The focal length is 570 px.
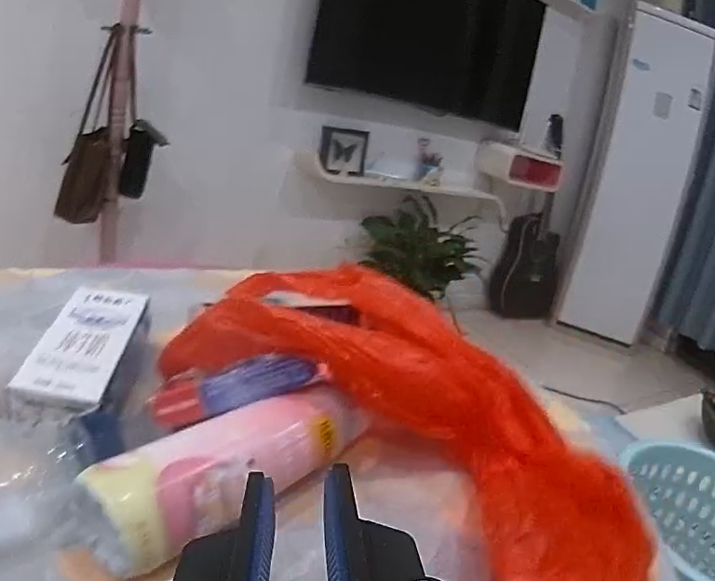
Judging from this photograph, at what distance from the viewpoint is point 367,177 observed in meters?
2.15

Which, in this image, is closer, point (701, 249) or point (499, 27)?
point (499, 27)

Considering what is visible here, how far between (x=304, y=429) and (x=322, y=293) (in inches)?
3.60

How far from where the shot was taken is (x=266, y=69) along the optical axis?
6.044 ft

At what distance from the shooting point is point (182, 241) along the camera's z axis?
1.91 metres

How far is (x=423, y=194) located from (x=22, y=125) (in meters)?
1.56

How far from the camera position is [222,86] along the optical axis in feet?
5.86

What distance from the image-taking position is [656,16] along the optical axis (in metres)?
2.29

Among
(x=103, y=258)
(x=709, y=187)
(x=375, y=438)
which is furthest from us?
(x=709, y=187)

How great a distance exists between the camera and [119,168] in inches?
57.84

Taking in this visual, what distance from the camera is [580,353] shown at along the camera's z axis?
103.40 inches

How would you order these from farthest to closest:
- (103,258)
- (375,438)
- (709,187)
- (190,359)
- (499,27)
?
1. (709,187)
2. (499,27)
3. (103,258)
4. (375,438)
5. (190,359)

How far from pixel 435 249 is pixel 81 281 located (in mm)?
1833

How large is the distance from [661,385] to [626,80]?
1.46 m

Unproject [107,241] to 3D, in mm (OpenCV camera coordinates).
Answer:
(-729, -155, 1577)

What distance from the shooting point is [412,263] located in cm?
222.1

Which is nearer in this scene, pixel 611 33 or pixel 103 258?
pixel 103 258

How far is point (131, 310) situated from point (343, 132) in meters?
1.82

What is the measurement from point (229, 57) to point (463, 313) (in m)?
1.60

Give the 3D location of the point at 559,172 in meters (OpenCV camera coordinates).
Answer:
(0.977, -0.576, 2.616)

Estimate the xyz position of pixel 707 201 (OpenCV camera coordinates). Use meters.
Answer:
(1.851, -0.505, 2.612)

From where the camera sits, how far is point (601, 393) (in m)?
2.26

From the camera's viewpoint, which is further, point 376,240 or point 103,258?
point 376,240
